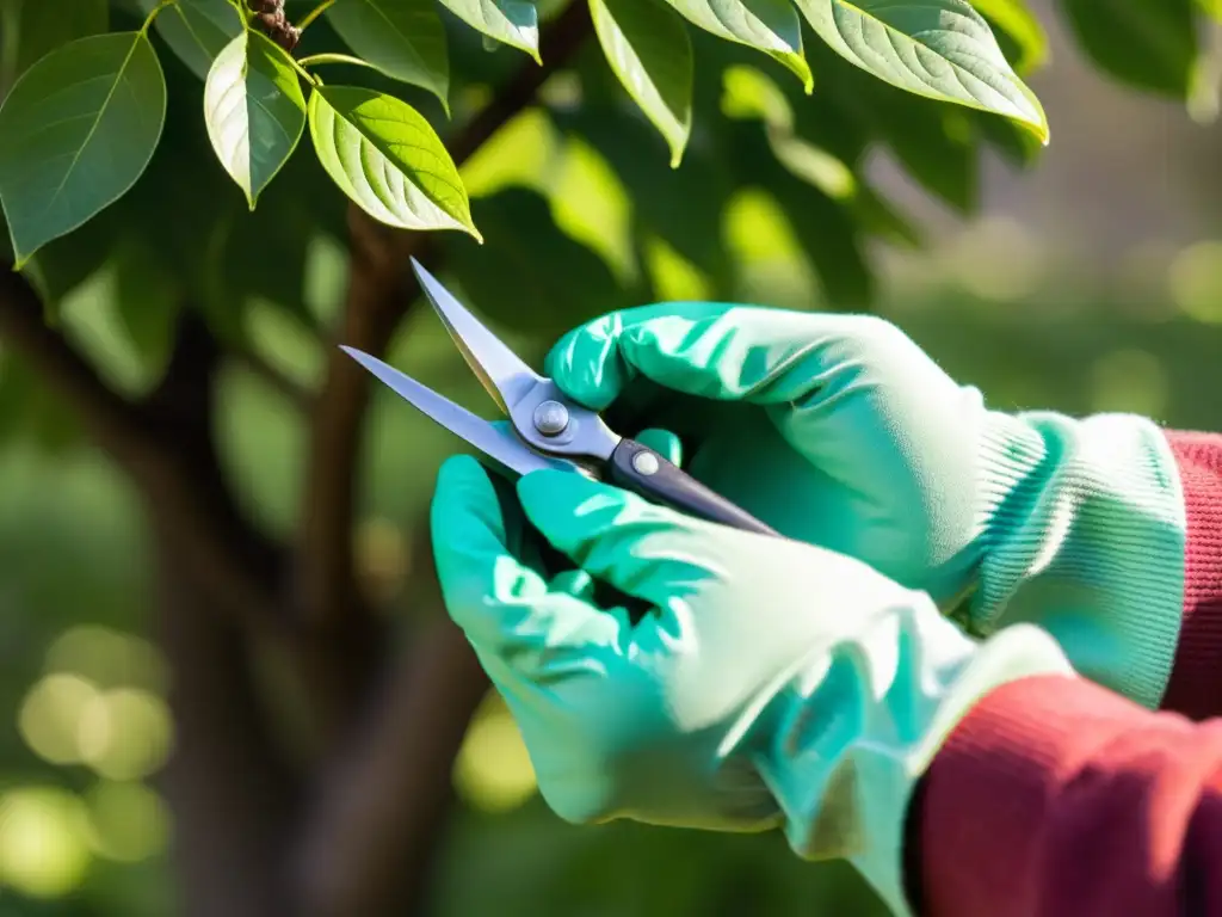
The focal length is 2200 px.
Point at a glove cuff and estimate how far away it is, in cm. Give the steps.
Location: (1085, 542)
Edges: (1038, 412), (1152, 708)
Size in the image = sqrt((1152 - 1038)^2 + (708 - 412)^2) = 317 px
Real size ≈ 9.5 cm
Depth = focal length * real size / size in the image = 2200 * 9.5 / 317 = 65.9 cm
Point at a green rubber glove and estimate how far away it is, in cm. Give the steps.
Location: (919, 473)
Edges: (592, 321), (1178, 596)
Size in the image = sqrt((1178 - 592)^2 + (596 - 321)^2) = 647 px
Real size ≈ 19.2 cm
Depth = focal length * real size / size in the image = 2200 * 19.2 / 647 = 65.3 cm
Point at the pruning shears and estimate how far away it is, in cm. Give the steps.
Location: (544, 423)
Edges: (346, 346), (775, 533)
Size in the image = sqrt((775 - 346)^2 + (533 - 346)^2) = 468 px
Real size ≈ 13.2 cm
Depth = focal length * real size / size in the image = 2200 * 13.2 / 468 = 62.1 cm
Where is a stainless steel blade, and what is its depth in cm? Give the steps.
Location: (458, 418)
Edges: (341, 348), (573, 469)
Size in the image = sqrt((573 - 341)^2 + (469 - 348)^2) = 262 px
Real size ≈ 7.4 cm
Depth = focal length * real size / size in the image = 2200 * 7.4 / 262 = 62.1 cm
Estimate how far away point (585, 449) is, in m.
0.623
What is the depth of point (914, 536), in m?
0.647
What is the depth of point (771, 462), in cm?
67.0
